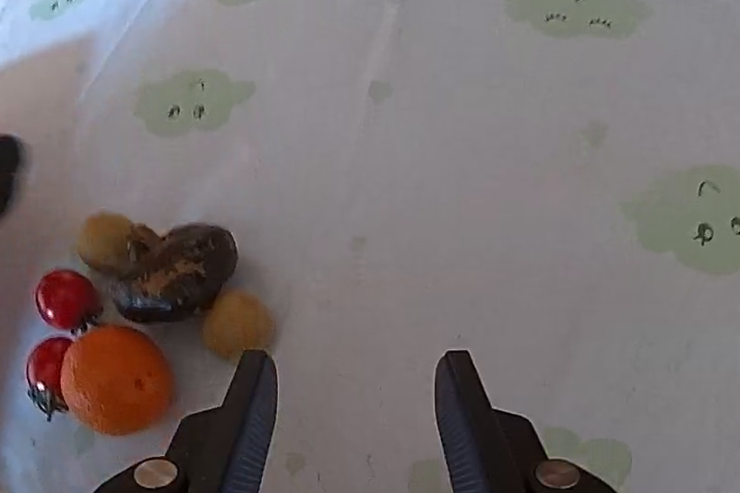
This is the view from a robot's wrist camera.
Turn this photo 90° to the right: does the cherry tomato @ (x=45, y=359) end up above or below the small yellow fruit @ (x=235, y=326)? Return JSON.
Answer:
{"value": "above"}
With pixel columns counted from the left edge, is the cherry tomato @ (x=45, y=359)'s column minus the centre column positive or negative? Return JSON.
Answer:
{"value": "negative"}
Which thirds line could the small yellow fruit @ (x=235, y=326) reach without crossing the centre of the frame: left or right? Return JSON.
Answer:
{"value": "left"}
